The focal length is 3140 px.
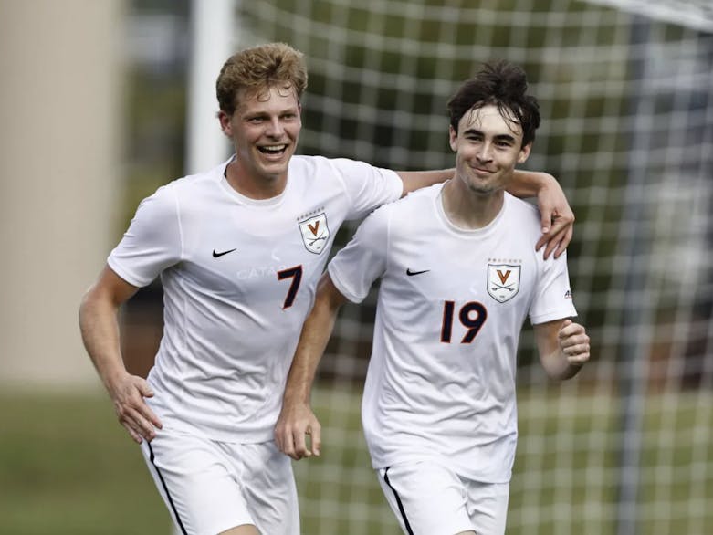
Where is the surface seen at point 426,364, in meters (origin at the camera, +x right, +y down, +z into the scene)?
(0.24, 0.34, 10.83)

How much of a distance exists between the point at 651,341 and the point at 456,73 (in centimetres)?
282

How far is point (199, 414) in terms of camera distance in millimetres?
10730

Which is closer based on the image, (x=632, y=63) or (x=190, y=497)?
(x=190, y=497)

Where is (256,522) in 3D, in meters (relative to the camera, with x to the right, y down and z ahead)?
(-0.35, 0.91, 11.15)

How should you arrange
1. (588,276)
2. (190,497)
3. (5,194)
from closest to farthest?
(190,497), (588,276), (5,194)

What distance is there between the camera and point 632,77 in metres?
19.4

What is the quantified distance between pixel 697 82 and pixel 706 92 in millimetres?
1202

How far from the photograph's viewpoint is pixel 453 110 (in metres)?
10.5

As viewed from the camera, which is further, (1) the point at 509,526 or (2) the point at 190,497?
(1) the point at 509,526

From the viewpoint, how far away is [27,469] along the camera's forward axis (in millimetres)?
30098

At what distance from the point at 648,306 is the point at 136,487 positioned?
17.2 ft

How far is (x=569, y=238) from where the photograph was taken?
437 inches

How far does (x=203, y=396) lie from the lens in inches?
424

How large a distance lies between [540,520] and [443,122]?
367 centimetres

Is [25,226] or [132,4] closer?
[25,226]

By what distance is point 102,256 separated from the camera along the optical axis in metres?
42.8

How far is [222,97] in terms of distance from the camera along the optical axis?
10.3 metres

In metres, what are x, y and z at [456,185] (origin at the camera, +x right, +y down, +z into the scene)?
(0.34, -0.28, 10.73)

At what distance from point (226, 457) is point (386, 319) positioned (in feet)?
2.50

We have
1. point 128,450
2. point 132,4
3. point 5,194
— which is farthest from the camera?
point 132,4

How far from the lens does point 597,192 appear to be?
26.1 metres

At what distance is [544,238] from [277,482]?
130 cm
